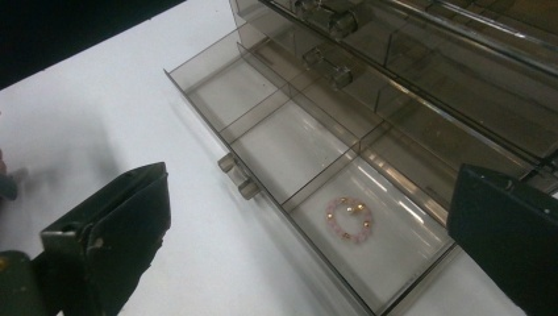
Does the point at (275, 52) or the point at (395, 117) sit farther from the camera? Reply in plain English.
It would be the point at (275, 52).
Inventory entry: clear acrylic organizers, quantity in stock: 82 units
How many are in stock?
82 units
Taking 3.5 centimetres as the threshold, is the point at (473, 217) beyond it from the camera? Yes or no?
Yes
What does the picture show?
It shows an open transparent drawer with a beaded bracelet inside, seen between two dark gripper fingers.
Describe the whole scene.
A clear, smoky-tinted plastic drawer unit sits on a white surface with a divided drawer pulled open. A pink and gold beaded bracelet lies in one of its compartments. Dark gripper fingers show at the left and right edges of the view.
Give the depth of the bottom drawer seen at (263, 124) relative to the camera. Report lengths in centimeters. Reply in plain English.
Roughly 21.8 centimetres from the viewpoint.
